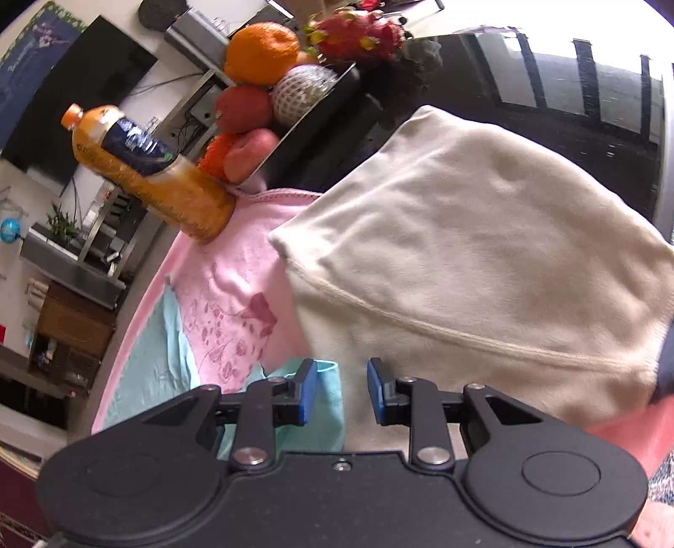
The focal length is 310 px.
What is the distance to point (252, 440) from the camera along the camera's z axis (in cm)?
6.0

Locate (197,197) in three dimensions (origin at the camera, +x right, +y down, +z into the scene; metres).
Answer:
(-0.197, -0.126, 0.377)

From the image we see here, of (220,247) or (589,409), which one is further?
(220,247)

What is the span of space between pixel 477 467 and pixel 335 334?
0.137m

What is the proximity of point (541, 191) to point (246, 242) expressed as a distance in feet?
1.025

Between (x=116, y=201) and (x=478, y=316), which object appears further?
(x=116, y=201)

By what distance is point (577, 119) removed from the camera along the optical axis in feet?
0.576

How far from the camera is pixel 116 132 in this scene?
271 millimetres

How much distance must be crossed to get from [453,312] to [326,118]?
329 millimetres

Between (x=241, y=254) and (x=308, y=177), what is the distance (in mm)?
119

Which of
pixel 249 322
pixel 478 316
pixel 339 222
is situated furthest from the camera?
pixel 249 322

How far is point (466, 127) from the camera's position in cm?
17.9

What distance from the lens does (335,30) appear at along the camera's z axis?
33.2 centimetres

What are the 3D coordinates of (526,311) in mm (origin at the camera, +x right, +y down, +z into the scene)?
(87, 10, 130)

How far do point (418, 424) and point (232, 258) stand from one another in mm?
338

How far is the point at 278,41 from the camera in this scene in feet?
0.966

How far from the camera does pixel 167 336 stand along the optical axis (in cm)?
36.5

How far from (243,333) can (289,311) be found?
6.4 cm

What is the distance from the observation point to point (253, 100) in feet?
1.125

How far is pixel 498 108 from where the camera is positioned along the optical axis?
22.9cm

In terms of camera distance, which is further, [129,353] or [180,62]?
[180,62]

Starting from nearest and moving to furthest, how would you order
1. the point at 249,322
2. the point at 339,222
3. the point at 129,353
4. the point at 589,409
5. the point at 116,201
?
1. the point at 589,409
2. the point at 339,222
3. the point at 249,322
4. the point at 129,353
5. the point at 116,201

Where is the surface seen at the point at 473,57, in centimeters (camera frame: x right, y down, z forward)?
(16.1, -29.0, 28.3)
